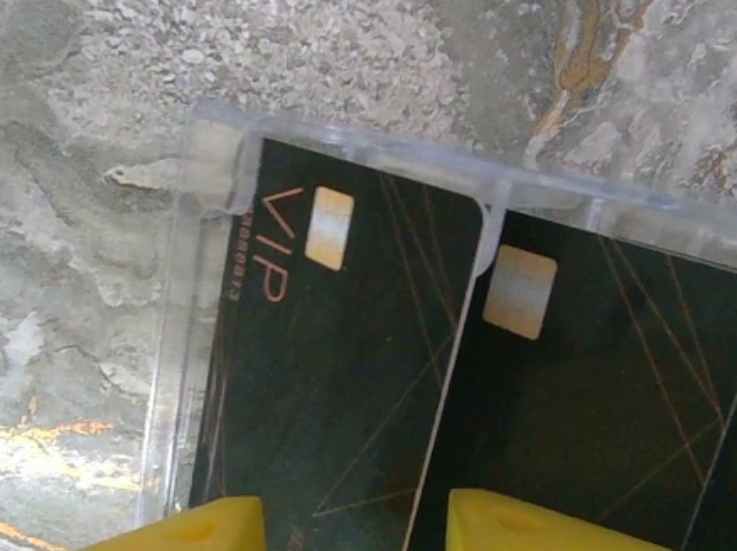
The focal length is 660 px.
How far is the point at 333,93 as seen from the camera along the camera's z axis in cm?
11.9

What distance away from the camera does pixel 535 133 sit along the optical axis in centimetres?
13.6

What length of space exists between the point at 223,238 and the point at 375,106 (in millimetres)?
37

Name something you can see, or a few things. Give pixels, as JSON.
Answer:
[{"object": "clear tray", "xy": [188, 290]}]

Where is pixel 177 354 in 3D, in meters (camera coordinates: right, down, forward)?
(-0.036, 0.015, 0.123)

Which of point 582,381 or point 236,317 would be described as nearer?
point 582,381

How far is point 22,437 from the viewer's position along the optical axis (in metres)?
0.117

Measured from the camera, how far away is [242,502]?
8.6 cm

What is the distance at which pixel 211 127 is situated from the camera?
11.3cm

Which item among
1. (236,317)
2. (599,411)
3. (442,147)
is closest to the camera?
(599,411)

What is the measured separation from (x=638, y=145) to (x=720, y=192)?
0.095 feet

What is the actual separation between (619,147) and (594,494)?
87mm

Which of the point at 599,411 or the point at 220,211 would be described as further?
the point at 220,211

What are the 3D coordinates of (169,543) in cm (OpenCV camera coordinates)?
(-2.3, 3.1, 7.5)

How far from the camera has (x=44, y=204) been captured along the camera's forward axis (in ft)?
0.353

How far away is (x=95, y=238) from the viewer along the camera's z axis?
0.367 feet

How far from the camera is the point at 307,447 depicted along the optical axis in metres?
0.097

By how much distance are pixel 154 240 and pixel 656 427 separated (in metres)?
0.084
